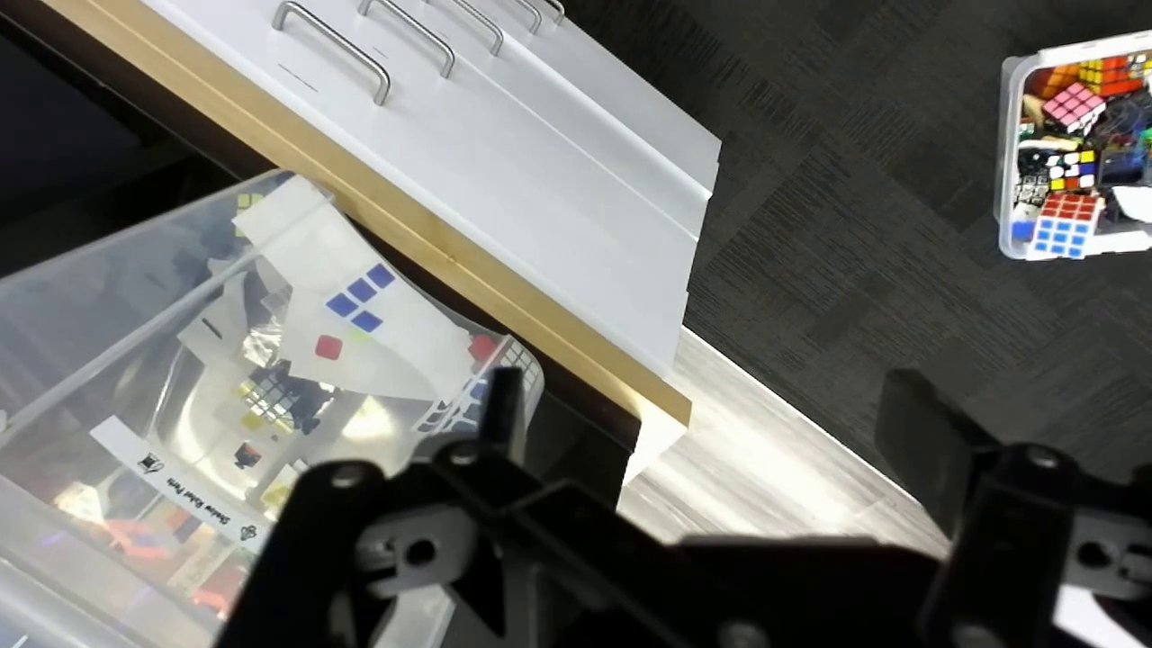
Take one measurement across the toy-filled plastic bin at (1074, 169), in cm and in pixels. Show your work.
Actual size ≈ 32.5 cm
Edges: (1072, 45), (1072, 258)
Size in the image = 258 − 45 = 213 px
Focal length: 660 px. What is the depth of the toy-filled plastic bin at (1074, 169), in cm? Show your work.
Distance from the camera = focal length × actual size ÷ size in the image = 660 × 32.5 ÷ 213 = 100.7 cm
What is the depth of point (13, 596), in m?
0.197
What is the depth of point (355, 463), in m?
0.108
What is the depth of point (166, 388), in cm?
30.3
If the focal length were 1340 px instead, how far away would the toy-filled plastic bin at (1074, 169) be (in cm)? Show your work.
Distance from the camera = focal length × actual size ÷ size in the image = 1340 × 32.5 ÷ 213 = 204.5 cm
